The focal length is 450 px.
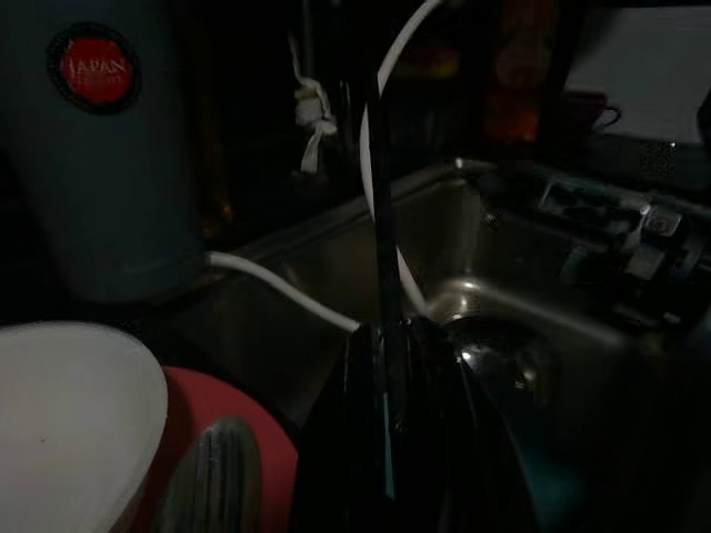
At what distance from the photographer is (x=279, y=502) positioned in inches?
7.29

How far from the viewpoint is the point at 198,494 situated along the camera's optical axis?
0.18 meters

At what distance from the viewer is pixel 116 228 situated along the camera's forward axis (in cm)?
29.2

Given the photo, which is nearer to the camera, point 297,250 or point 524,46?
point 297,250

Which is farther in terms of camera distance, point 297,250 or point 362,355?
point 297,250

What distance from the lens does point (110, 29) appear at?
0.25 m

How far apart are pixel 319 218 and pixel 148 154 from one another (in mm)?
228

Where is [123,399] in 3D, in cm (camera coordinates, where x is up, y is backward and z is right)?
(-5.9, -19.0, -10.1)

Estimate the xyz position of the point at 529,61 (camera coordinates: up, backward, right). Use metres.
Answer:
(0.288, -0.653, 0.242)

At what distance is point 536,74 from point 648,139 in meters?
0.23

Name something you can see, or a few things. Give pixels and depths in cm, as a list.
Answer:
- spoon (210, 478): 19.1 cm

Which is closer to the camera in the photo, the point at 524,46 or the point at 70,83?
the point at 70,83

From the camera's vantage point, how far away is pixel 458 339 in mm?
534

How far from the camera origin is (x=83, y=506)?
179mm

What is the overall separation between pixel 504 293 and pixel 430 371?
0.61 metres

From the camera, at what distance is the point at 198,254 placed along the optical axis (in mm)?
355

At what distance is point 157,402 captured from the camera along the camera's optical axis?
0.18 m

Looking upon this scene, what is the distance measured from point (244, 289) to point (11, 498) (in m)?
0.24
